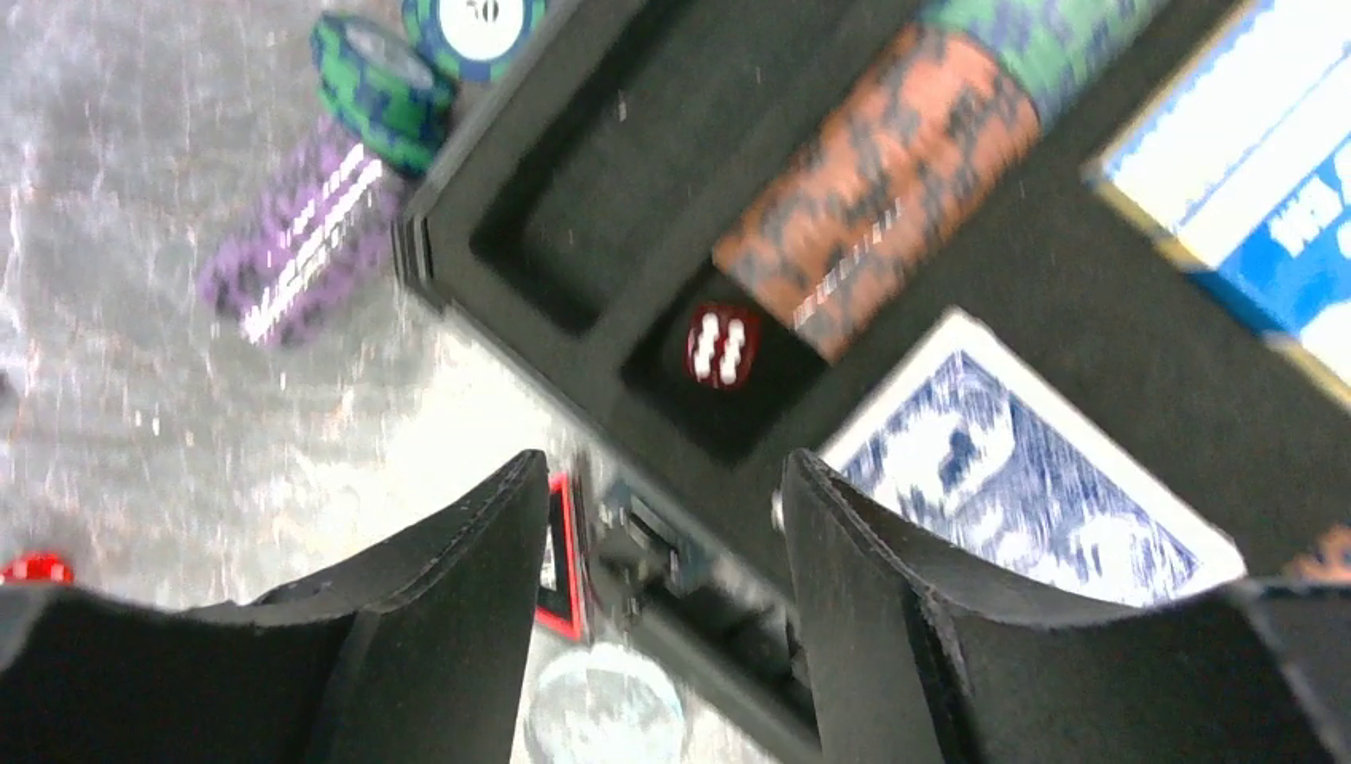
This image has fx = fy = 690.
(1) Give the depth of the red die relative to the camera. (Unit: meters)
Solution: 0.177
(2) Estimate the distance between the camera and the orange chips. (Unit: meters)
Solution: 0.146
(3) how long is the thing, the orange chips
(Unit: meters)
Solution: 0.068
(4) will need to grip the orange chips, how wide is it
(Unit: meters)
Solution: 0.037
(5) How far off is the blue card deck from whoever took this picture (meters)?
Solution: 0.162
